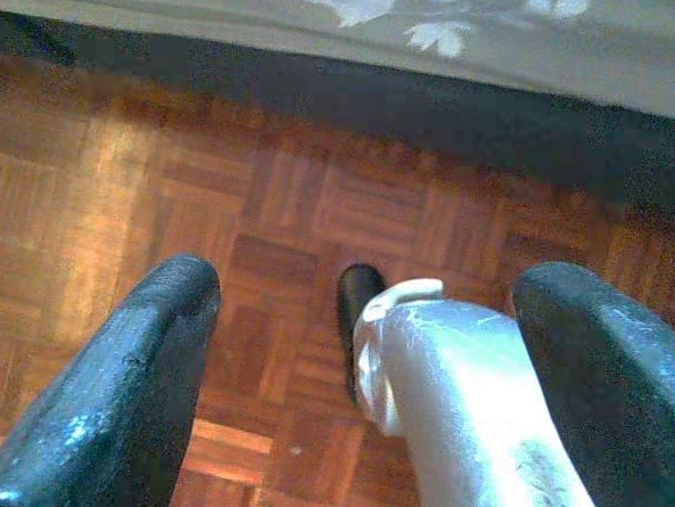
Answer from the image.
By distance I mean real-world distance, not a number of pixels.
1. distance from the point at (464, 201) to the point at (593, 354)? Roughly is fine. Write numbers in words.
sixty-four centimetres
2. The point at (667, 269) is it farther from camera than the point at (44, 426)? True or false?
true
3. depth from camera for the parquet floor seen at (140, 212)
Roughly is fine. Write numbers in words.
sixty-nine centimetres
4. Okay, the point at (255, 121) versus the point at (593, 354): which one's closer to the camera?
the point at (593, 354)
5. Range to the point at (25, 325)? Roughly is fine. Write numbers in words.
sixty-nine centimetres
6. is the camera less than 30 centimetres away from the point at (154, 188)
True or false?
false
